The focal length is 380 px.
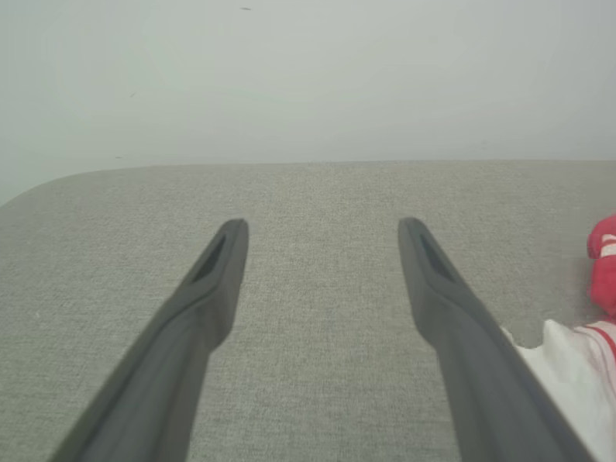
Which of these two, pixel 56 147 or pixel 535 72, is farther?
pixel 56 147

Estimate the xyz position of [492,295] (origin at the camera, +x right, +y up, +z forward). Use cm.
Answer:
(12.4, -4.4, 24.7)

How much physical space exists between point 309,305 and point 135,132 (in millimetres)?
559

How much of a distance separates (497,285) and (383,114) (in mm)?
419

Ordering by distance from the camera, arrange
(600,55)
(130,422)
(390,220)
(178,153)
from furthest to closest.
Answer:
(178,153), (600,55), (390,220), (130,422)

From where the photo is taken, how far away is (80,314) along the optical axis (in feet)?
0.888

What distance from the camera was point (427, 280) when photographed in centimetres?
8.2

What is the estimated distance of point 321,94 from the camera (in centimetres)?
59.5

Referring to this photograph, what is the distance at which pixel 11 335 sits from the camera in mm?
263

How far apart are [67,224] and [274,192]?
0.202 metres

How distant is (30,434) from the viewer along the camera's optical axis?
207 millimetres

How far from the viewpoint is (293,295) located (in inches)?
10.44

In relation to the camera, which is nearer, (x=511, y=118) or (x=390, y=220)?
(x=390, y=220)

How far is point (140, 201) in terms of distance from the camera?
40.4cm

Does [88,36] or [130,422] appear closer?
[130,422]

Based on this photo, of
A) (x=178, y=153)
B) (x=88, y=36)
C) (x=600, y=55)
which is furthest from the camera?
(x=178, y=153)

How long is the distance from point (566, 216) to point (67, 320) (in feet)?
1.309

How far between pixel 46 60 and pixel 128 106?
5.52 inches

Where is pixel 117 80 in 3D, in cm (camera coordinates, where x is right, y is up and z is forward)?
(-31.1, 24.7, 61.6)

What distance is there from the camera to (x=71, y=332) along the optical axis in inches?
10.17

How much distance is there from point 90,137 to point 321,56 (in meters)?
0.438

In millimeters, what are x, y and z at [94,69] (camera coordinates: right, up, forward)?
(-346, 262, 609)

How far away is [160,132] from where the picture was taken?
0.666 meters
